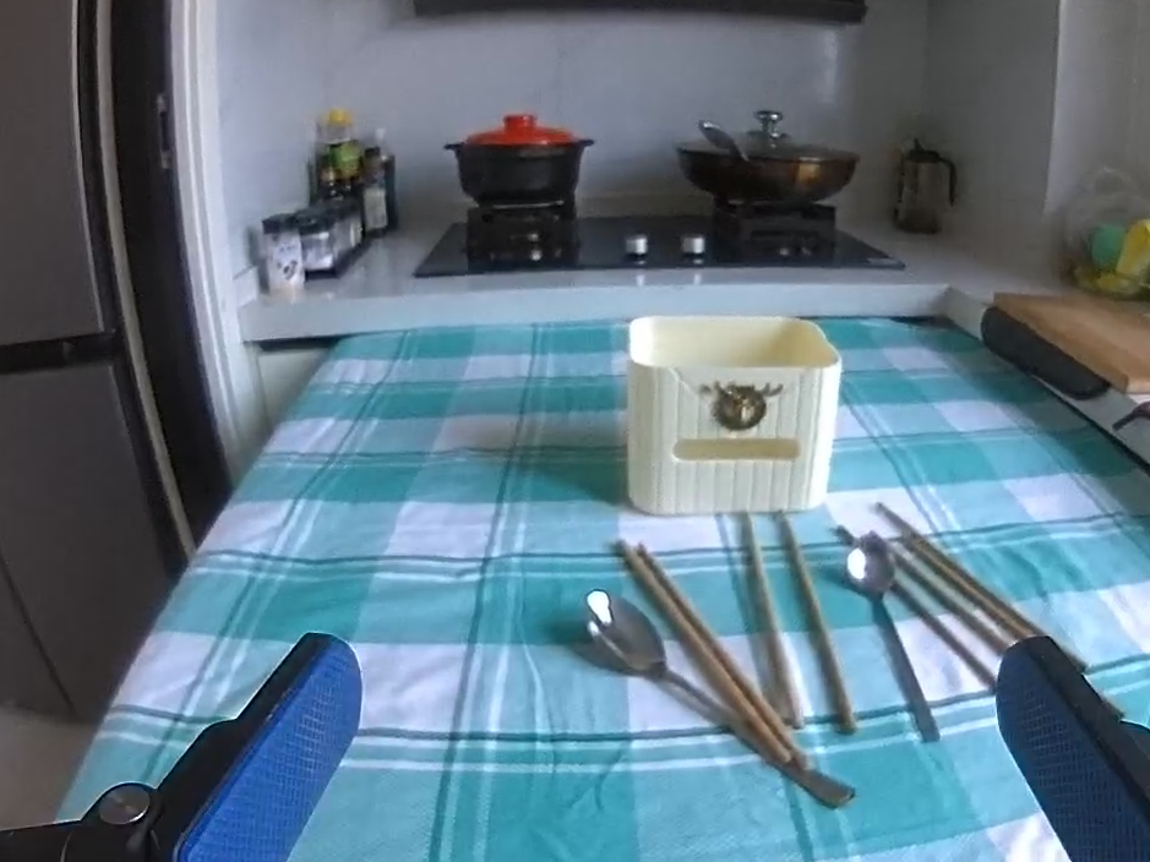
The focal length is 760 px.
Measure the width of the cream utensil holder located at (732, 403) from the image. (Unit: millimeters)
It's about 157 mm across.

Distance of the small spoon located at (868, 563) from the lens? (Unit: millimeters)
Depth: 511 mm.

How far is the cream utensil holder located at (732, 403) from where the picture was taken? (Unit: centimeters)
About 55.5 cm.

